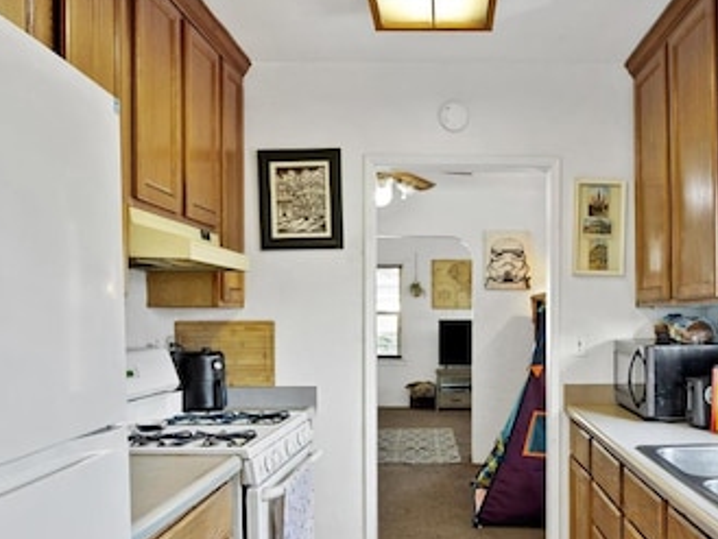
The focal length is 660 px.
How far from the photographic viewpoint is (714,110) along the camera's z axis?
2141mm

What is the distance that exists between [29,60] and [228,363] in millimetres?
2360

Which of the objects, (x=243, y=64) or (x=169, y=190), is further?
(x=243, y=64)

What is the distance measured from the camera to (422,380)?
9.14m

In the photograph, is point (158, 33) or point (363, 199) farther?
point (363, 199)

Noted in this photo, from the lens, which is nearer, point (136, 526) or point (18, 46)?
point (18, 46)

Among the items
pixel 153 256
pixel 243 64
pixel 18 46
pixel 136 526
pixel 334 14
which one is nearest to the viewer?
pixel 18 46

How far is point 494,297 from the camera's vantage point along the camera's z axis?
5.59 meters

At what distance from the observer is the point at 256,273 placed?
322 centimetres

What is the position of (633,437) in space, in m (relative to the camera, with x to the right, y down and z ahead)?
(0.98, 0.60, 2.18)

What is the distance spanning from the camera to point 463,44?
9.58ft

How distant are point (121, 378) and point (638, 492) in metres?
1.51

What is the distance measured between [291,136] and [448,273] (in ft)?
20.2

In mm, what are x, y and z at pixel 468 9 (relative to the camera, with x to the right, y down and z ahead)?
(439, -1005, 2582)

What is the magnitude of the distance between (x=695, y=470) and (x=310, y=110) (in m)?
2.29

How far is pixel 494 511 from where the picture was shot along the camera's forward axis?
12.8 feet

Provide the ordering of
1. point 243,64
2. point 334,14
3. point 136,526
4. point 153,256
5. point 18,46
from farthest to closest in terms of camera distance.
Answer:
1. point 243,64
2. point 334,14
3. point 153,256
4. point 136,526
5. point 18,46

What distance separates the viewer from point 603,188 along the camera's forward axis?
3.03m

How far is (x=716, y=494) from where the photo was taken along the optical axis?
1.48m

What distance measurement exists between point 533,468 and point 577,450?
1.19 meters

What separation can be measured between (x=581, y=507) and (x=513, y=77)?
2006 mm

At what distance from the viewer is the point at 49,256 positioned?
94 centimetres

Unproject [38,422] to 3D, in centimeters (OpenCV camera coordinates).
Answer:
(-40, 20, 89)
